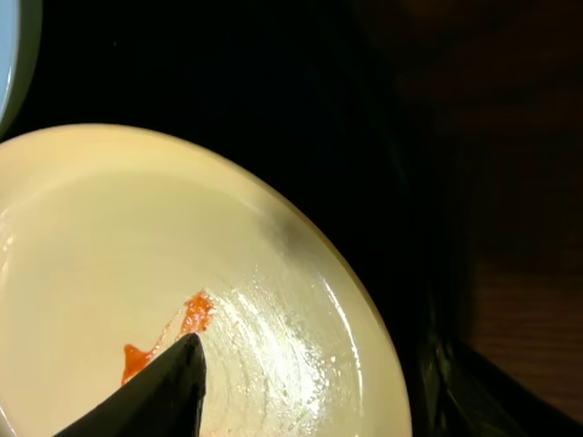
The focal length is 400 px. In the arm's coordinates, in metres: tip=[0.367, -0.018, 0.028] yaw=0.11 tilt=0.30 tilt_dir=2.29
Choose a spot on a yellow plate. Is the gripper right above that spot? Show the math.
Yellow plate: pixel (101, 243)
Going straight down, the gripper lands at: (322, 305)
Offset right in the image ≈ -0.081 m
Offset up in the image ≈ 0.016 m
Image right, in the arm's axes = (cos(yaw), sin(yaw)) = (cos(0.11), sin(0.11)) = (0.994, 0.110)
Image up, in the arm's axes = (-sin(yaw), cos(yaw)) = (-0.110, 0.994)
Move = offset right × image right + offset up × image up = -0.081 × (0.994, 0.110) + 0.016 × (-0.110, 0.994) = (-0.082, 0.007) m
New position = tip + move = (0.367, -0.018) + (-0.082, 0.007) = (0.285, -0.011) m
Length of the move = √((-0.082)² + 0.007²) = 0.082 m
Lined up (within 0.02 m)? 0.082 ≥ 0.02, so no
